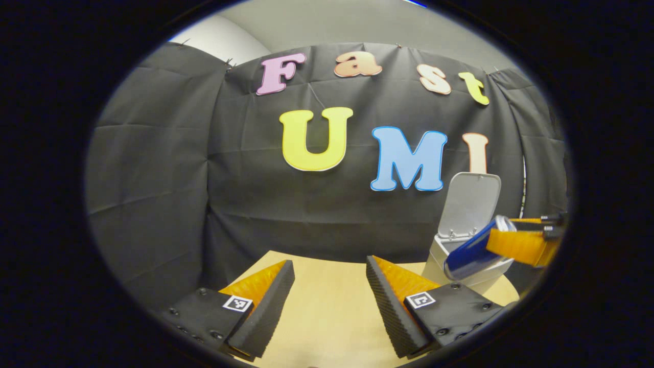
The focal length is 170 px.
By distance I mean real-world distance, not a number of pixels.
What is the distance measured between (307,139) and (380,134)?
1.159 feet

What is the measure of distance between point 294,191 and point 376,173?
0.415 m

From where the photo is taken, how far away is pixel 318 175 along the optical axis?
783 millimetres

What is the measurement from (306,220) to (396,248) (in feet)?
1.678

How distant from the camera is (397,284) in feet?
0.280

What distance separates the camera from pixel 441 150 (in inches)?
25.94

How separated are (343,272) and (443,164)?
76.5 centimetres

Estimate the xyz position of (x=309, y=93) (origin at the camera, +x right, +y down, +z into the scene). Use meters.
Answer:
(-0.091, -0.565, 0.738)

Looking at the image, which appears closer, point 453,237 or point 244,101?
point 453,237

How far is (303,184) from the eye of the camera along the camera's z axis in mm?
798

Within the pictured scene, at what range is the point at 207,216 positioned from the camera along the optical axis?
84.1 cm

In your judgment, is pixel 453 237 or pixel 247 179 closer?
pixel 453 237

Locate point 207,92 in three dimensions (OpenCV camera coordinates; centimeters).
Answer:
(-77.0, -69.9, 67.0)

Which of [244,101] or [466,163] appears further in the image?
[244,101]

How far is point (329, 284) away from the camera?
556 millimetres

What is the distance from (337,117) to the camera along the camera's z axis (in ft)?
2.378

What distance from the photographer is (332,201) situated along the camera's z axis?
0.788 metres
